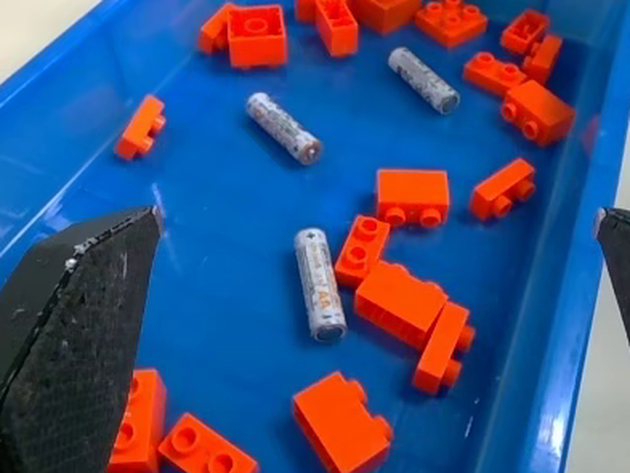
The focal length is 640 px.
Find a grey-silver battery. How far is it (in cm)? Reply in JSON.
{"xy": [327, 324], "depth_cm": 22.9}
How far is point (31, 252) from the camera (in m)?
0.076
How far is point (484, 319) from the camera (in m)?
0.241
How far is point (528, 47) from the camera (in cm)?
35.1
